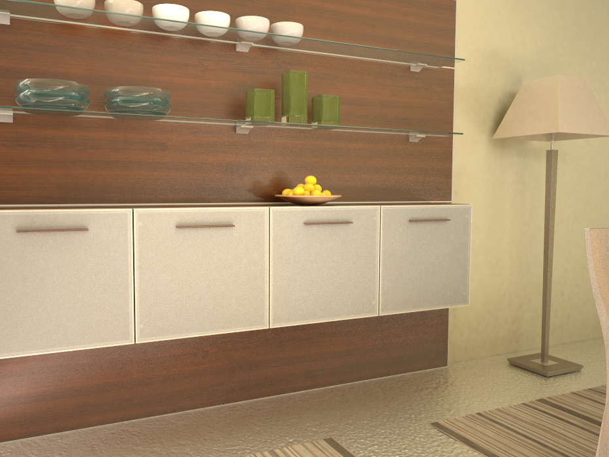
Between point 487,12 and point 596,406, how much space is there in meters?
2.40

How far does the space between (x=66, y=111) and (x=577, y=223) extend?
3.51 metres

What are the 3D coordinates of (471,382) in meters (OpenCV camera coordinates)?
(0.97, 0.89, 3.37)

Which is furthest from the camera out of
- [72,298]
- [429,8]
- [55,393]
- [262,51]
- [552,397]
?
[429,8]

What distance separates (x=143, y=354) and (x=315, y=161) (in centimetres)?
133

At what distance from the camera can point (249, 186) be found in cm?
297

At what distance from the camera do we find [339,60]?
10.4 feet

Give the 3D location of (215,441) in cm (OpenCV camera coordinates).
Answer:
(-39, 95, 256)

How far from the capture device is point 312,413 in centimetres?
289

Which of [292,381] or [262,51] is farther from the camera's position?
[292,381]

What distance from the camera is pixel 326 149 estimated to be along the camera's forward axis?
3168mm

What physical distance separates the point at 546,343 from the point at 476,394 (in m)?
0.76

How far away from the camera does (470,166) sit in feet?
12.2

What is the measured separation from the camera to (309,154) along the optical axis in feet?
10.2

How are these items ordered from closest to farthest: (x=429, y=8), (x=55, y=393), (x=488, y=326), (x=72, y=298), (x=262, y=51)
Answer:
(x=72, y=298) → (x=55, y=393) → (x=262, y=51) → (x=429, y=8) → (x=488, y=326)

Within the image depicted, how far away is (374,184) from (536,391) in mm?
1462

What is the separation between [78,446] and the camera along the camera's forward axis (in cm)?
249

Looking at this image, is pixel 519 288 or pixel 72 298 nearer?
pixel 72 298

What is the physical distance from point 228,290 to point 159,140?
2.62ft

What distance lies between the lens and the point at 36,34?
8.11 ft

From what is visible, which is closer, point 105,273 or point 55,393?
point 105,273

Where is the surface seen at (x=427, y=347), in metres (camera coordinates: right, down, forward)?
(0.76, 0.73, 3.59)

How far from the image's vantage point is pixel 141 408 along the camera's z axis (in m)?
2.79
